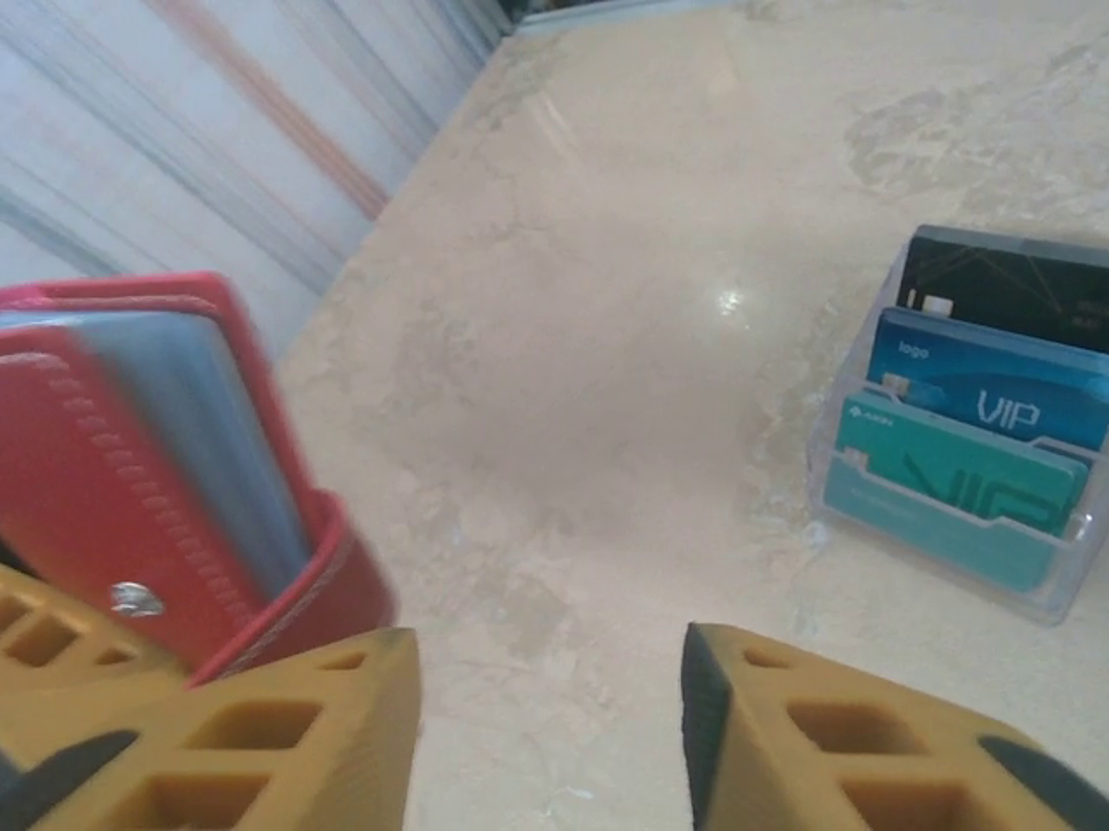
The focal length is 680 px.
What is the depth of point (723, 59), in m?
0.536
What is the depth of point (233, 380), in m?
0.102
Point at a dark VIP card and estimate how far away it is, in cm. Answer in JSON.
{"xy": [1011, 284], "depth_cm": 26.5}
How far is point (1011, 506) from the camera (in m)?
0.256
